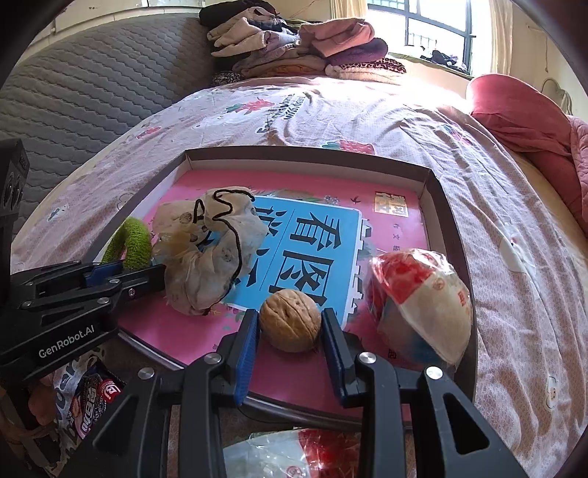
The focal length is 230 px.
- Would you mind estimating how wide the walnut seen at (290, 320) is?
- 3.2 cm
